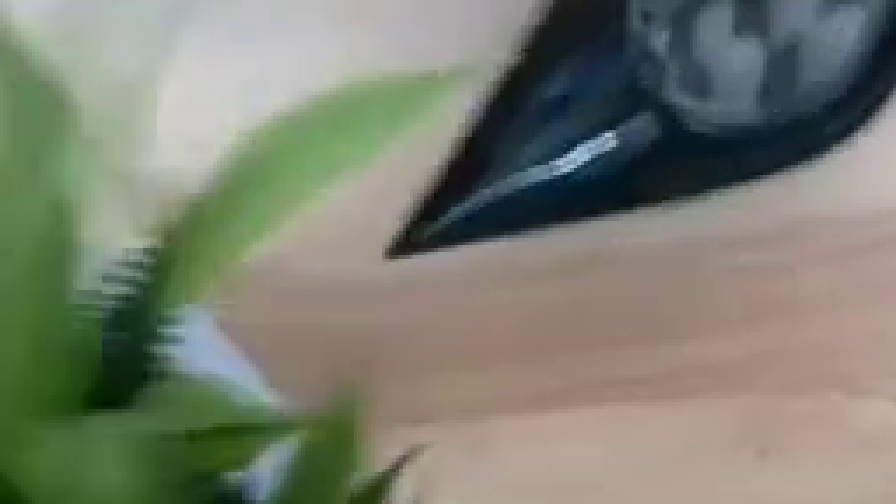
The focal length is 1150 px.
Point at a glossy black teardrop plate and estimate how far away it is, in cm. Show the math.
Pixel: (726, 40)
Endpoints: (555, 1), (781, 167)
Span in the image = √((781 − 555)² + (167 − 1)²) = 280 px
Real span ≈ 4.5 cm
Depth = focal length × real span ÷ span in the image = 1150 × 4.5 ÷ 280 = 18.5 cm
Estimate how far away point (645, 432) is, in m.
0.201
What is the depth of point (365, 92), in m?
0.189
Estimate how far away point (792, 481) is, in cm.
20.3
